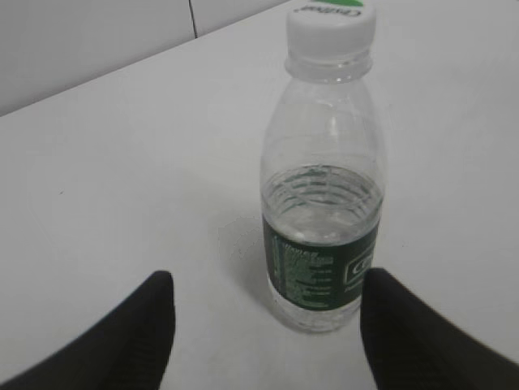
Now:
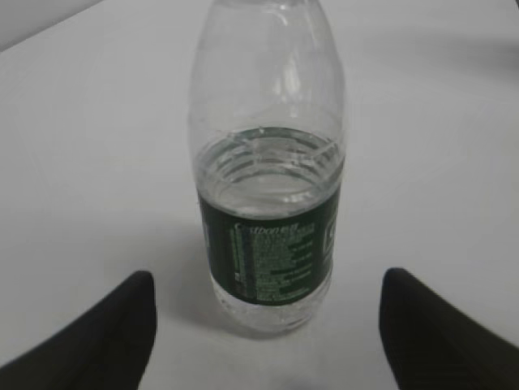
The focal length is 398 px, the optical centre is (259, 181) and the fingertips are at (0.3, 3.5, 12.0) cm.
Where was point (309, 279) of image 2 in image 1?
[328, 298]
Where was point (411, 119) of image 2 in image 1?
out of view
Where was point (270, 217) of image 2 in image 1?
[298, 241]
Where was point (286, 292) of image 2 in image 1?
[308, 300]
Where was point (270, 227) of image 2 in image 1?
[296, 247]
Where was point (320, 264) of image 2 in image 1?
[341, 291]
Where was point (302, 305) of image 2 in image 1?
[323, 316]
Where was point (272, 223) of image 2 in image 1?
[298, 245]
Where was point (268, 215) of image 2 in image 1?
[298, 239]
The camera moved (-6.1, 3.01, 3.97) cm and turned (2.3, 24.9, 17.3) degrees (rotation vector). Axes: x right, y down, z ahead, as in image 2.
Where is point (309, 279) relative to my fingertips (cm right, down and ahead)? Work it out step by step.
Same point in image 1: (328, 298)
Lens distortion: small
Without the rotation = (328, 298) rotated by (-2.3, -24.9, -17.3) degrees = (190, 316)
Shift in x = 190 - 309 = -119 px
Pixels from centre = 190 - 259 = -69 px
Depth = (focal length * move right - pixels from centre * move ahead) / shift = (398 * (-6.1) - (-69) * 3.97) / (-119) = (-2427.8 - (-273.93)) / (-119) = -2153.87 / (-119) = 18.1 cm
Right of the camera = (x - centre x) * depth / focal length = (309 - 259) * 18.1 / 398 = 2.3 cm
Down from the camera = (y - centre y) * depth / focal length = (279 - 181) * 18.1 / 398 = 4.5 cm
From the fingertips = (right, down, depth) - fingertips = (2.3, 4.5, 18.1) - (0.3, 3.5, 12.0) = (2.0, 1.0, 6.1) cm
Would closing now pinch that exact spot? no
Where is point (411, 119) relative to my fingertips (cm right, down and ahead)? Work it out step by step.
Same point in image 1: out of view, so can't triangulate
Depth: about 32.4 cm
Right of the camera = (x - centre x) * depth / focal length = (411 - 259) * 32.4 / 398 = 12.4 cm
Down from the camera = (y - centre y) * depth / focal length = (119 - 181) * 32.4 / 398 = -5.0 cm
From the fingertips = (right, down, depth) - fingertips = (12.4, -5.0, 32.4) - (0.3, 3.5, 12.0) = (12.1, -8.5, 20.4) cm
Would closing now pinch that exact spot? no
